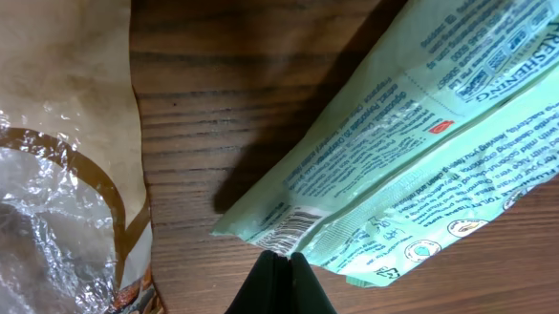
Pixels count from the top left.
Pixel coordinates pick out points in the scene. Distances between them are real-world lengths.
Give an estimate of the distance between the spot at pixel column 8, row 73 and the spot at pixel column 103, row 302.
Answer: About 9.3 centimeters.
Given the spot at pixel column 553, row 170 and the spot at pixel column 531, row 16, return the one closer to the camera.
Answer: The spot at pixel column 531, row 16.
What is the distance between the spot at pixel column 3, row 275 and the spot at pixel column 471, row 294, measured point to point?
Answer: About 23.0 centimeters.
